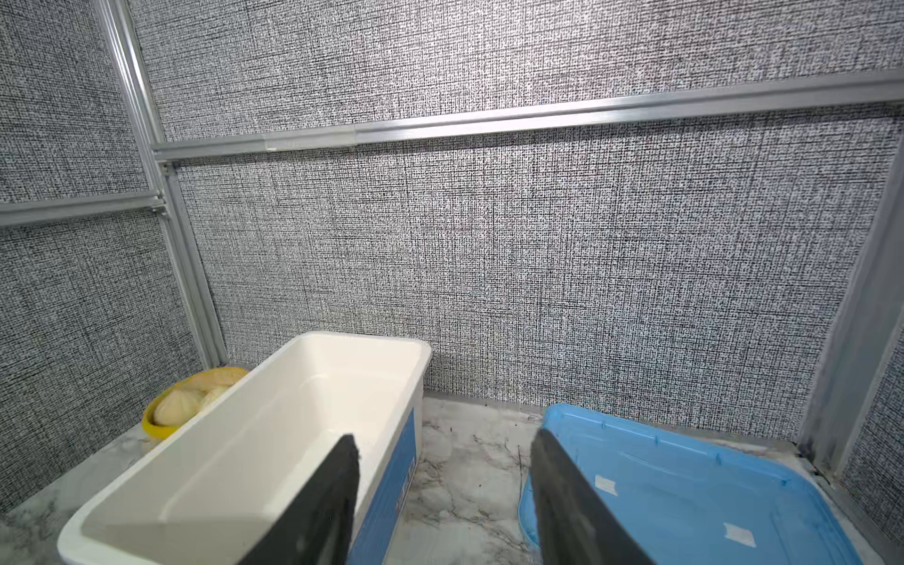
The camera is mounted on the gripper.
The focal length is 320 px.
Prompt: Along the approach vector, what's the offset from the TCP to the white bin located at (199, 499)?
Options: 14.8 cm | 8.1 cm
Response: 14.8 cm

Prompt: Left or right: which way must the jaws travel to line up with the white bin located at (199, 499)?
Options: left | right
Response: left

